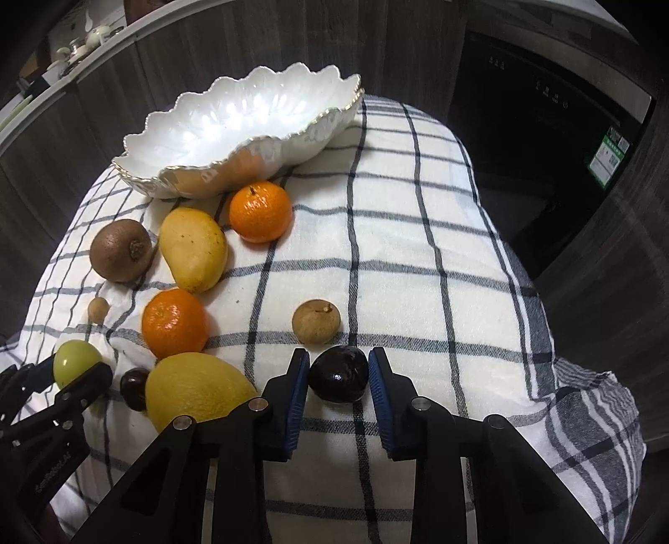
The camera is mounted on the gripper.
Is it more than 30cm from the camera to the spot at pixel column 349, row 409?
no
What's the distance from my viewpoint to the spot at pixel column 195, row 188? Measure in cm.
Looking through the camera, the spot at pixel column 195, row 188 is about 16.8cm away.
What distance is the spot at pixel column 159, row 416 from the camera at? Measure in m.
From where the picture was taken, the spot at pixel column 159, row 416 is about 0.081m away.
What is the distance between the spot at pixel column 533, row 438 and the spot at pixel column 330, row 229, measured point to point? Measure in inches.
The actual distance between the spot at pixel column 533, row 438 and the spot at pixel column 330, row 229 is close to 8.4in.
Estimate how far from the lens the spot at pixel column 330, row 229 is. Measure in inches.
In camera coordinates, the spot at pixel column 330, row 229 has a depth of 7.6in.
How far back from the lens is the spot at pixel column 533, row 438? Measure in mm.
From the lens, the spot at pixel column 533, row 438 is about 110mm away.
